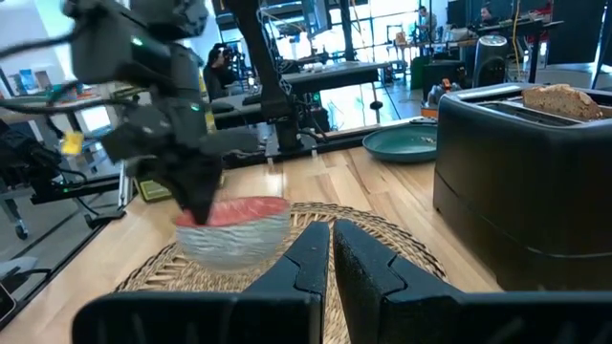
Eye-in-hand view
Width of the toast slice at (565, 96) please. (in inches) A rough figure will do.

About 1 in across.

